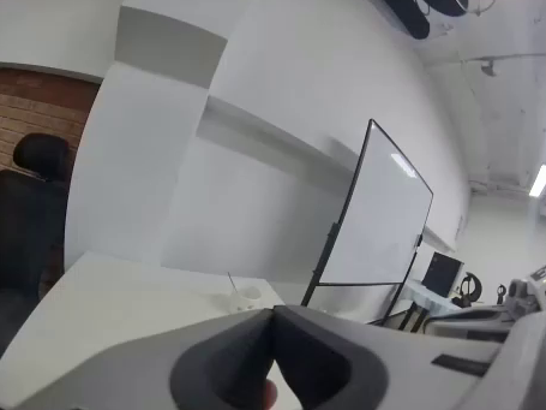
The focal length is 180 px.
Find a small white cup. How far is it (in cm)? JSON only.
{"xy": [247, 299], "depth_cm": 50.2}
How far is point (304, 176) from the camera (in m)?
0.99
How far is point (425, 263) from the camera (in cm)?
177.8
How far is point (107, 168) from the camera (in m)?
0.50
